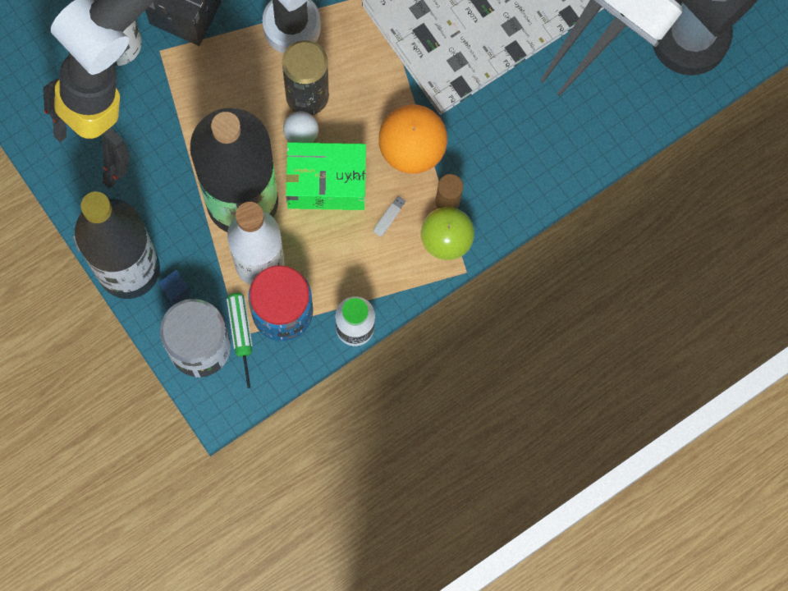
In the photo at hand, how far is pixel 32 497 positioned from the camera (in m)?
2.834

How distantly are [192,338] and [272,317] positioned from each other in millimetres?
93

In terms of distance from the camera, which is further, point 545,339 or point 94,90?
point 545,339

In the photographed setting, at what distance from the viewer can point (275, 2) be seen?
220.9 cm

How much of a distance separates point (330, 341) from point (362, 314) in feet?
0.353

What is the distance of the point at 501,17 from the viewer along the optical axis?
2.326m

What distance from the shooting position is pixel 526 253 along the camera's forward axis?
115.27 inches

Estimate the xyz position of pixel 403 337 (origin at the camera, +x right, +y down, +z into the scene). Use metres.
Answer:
(0.014, 0.065, 2.896)

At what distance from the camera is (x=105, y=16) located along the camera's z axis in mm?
1882

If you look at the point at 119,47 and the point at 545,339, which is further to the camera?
the point at 545,339

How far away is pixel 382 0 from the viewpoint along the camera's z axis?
2.327m

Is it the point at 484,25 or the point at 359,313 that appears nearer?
the point at 359,313

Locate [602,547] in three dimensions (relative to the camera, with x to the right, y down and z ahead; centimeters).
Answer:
(31.4, 37.9, 283.8)

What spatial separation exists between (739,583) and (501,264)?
0.601 meters

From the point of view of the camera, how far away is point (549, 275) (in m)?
2.921

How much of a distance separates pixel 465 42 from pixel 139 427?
882mm

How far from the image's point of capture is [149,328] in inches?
88.75

